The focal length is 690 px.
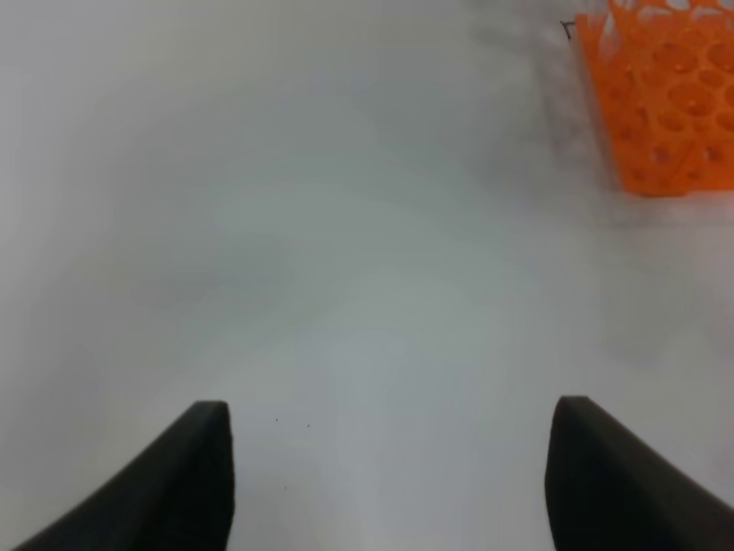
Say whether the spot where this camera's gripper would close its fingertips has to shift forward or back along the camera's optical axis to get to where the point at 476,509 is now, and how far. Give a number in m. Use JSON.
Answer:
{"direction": "forward", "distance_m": 0.217}

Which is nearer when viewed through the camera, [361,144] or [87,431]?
[87,431]

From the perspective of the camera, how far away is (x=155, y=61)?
0.487 metres

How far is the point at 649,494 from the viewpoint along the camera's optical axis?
0.292 feet

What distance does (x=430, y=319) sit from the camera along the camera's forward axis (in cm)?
39.4

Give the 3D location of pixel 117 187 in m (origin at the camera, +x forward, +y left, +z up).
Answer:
(0.429, 0.157, 0.056)

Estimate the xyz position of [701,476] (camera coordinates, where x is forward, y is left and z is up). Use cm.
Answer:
(35.6, -16.6, -10.0)

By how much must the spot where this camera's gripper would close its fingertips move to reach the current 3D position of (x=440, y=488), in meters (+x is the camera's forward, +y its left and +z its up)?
(0.221, -0.030, -0.073)

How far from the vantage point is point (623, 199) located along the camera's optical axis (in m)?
0.446

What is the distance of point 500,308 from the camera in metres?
0.400

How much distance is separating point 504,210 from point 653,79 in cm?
12.3

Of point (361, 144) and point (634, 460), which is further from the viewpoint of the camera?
point (361, 144)

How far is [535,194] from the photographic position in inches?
17.51

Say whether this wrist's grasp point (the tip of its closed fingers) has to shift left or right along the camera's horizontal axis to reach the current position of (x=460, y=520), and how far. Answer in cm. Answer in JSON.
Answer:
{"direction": "right", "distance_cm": 3.9}

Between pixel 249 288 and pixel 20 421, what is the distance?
13.3 centimetres

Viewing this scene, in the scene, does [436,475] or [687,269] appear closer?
[436,475]

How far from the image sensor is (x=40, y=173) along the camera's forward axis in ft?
1.414

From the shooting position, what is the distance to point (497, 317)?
39.7 cm

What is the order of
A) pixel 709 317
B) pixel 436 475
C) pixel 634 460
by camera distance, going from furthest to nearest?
pixel 709 317 > pixel 436 475 > pixel 634 460

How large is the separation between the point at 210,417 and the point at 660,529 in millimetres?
66

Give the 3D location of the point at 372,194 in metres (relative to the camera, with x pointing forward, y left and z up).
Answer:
(0.438, 0.001, 0.054)

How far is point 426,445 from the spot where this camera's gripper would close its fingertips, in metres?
0.239

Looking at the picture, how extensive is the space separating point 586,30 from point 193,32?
285mm

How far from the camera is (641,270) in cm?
41.9

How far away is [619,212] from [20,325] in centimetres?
35.7

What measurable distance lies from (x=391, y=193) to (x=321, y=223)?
0.050 m

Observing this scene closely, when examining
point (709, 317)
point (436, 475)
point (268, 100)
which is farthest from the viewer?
point (268, 100)
